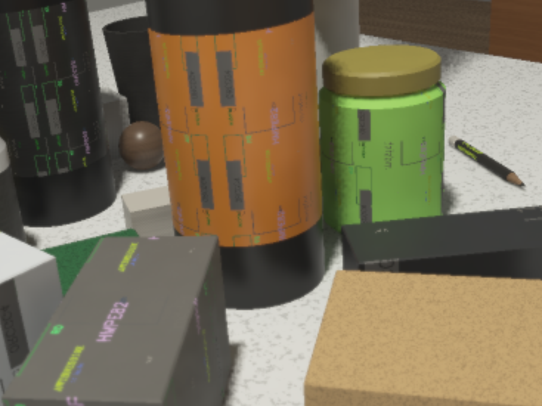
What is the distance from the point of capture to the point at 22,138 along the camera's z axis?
55.2 centimetres

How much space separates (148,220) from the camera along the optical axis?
0.520 meters

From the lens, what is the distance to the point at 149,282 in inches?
13.52

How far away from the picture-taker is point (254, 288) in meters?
0.454

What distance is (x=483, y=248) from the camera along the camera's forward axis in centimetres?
42.2

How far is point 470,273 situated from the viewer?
0.424m

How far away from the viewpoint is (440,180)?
1.715 ft

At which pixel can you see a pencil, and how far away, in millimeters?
(485,160), 623 millimeters

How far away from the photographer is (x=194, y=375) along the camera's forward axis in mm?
320
